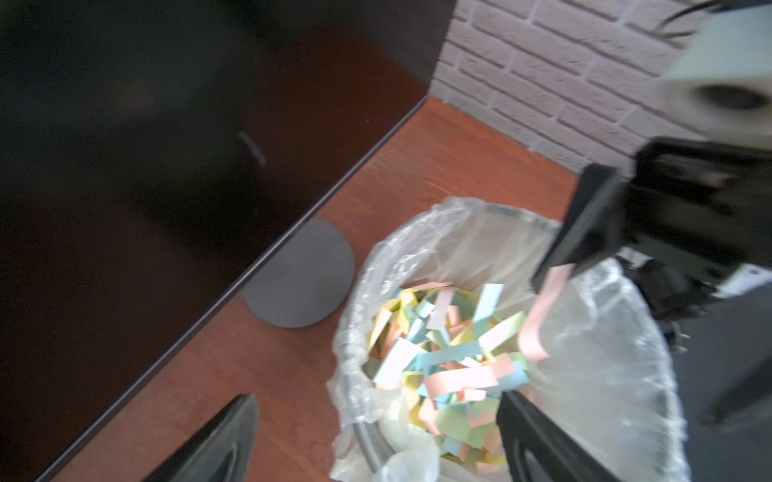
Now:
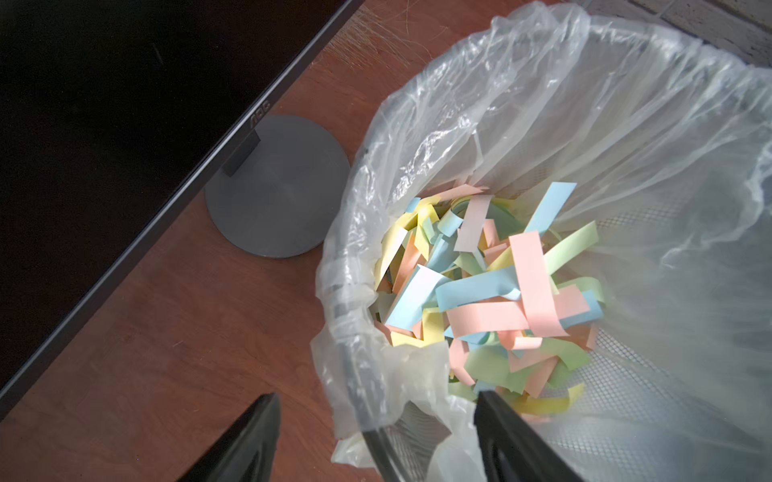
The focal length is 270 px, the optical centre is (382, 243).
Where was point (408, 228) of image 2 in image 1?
[392, 310]
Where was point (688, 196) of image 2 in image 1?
[563, 299]
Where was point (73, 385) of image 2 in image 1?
[101, 434]
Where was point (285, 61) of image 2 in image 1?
[318, 200]
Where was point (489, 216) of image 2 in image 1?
[453, 303]
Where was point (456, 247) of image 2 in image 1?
[428, 326]
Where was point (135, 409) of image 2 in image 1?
[151, 460]
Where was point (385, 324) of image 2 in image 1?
[373, 381]
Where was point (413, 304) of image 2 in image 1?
[395, 369]
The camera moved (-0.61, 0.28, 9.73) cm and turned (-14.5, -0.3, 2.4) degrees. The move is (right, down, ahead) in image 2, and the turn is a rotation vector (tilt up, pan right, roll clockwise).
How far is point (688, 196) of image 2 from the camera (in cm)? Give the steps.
Same point in image 1: (563, 299)
Lens distortion: small
Without the rotation = (563, 299) rotated by (14.5, 0.3, -2.4) degrees = (563, 222)
Shift in x = 563 - 688 = -125 px
Pixels from centre = 563 - 382 = 181 px
Depth = (focal length × move right - pixels from centre × move ahead) / shift = (270 × (-0.61) - 181 × 9.73) / (-125) = (-164.7 - 1761.13) / (-125) = -1925.83 / (-125) = 15.4 cm
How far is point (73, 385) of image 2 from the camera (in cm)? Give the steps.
Same point in image 1: (101, 434)
Lens distortion: small, but non-square pixels can throw off triangulation
Depth by eye ≈ 30.6 cm
